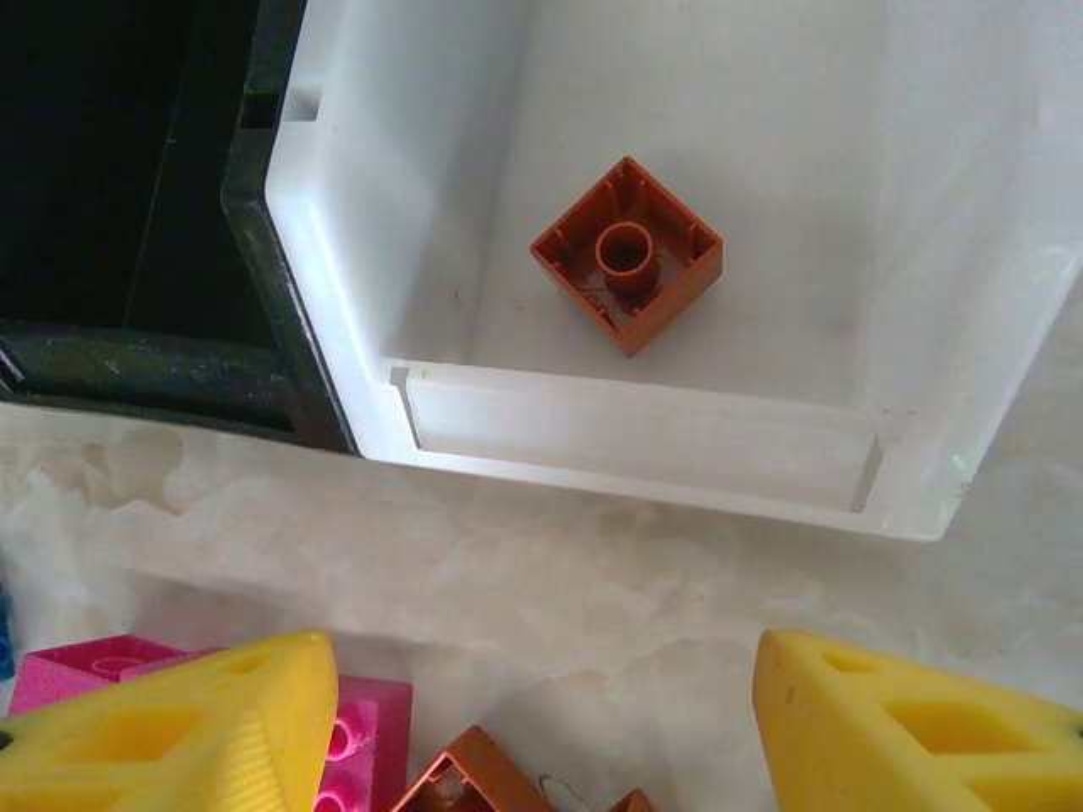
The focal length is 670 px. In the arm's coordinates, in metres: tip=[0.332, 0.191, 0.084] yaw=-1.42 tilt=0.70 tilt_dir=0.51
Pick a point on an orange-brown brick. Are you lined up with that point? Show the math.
Orange-brown brick: at (466, 779)
Where the gripper would land if lowered straight down: (627, 614)
Gap right in the image ≈ -0.034 m
Gap up in the image ≈ -0.034 m
Image right, in the arm's axes = (cos(yaw), sin(yaw)) = (cos(-1.42), sin(-1.42)) = (0.150, -0.989)
Image up, in the arm's axes = (-sin(yaw), cos(yaw)) = (0.989, 0.150)
Move = gap right * image right + gap up * image up = -0.034 * (0.150, -0.989) + (-0.034) * (0.989, 0.150) = (-0.039, 0.029) m
Target = tip + move = (0.332, 0.191) + (-0.039, 0.029) = (0.293, 0.220) m
Distance to move = sqrt((-0.039)^2 + 0.029^2) = 0.049 m
Lined up (within 0.02 m)? 0.049 >= 0.02, so no
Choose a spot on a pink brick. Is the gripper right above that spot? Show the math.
Pink brick: at (364, 728)
Where the gripper would land if lowered straight down: (627, 614)
Gap right in the image ≈ -0.059 m
Gap up in the image ≈ -0.025 m
Image right, in the arm's axes = (cos(yaw), sin(yaw)) = (cos(-1.42), sin(-1.42)) = (0.150, -0.989)
Image up, in the arm's axes = (-sin(yaw), cos(yaw)) = (0.989, 0.150)
Move = gap right * image right + gap up * image up = -0.059 * (0.150, -0.989) + (-0.025) * (0.989, 0.150) = (-0.034, 0.055) m
Target = tip + move = (0.332, 0.191) + (-0.034, 0.055) = (0.298, 0.246) m
Distance to move = sqrt((-0.034)^2 + 0.055^2) = 0.065 m
Lined up (within 0.02 m)? 0.065 >= 0.02, so no
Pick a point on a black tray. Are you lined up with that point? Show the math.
Black tray: at (254, 256)
Where the gripper would land if lowered straight down: (627, 614)
Gap right in the image ≈ -0.054 m
Gap up in the image ≈ 0.068 m
Image right, in the arm's axes = (cos(yaw), sin(yaw)) = (cos(-1.42), sin(-1.42)) = (0.150, -0.989)
Image up, in the arm's axes = (-sin(yaw), cos(yaw)) = (0.989, 0.150)
Move = gap right * image right + gap up * image up = -0.054 * (0.150, -0.989) + 0.068 * (0.989, 0.150) = (0.059, 0.064) m
Target = tip + move = (0.332, 0.191) + (0.059, 0.064) = (0.391, 0.255) m
Distance to move = sqrt(0.059^2 + 0.064^2) = 0.087 m
Lined up (within 0.02 m)? 0.087 >= 0.02, so no
